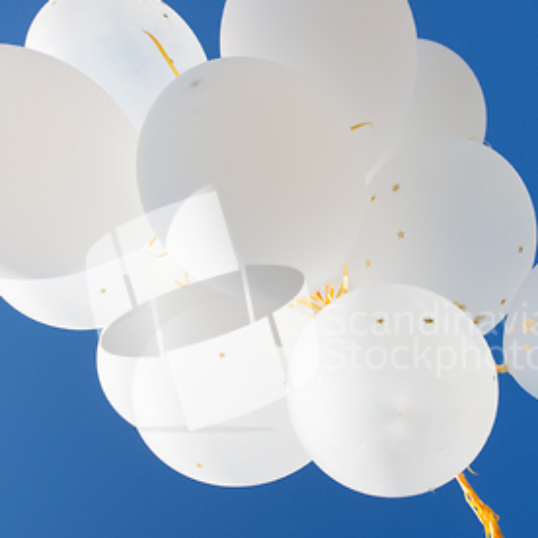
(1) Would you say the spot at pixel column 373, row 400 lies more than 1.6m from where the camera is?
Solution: no
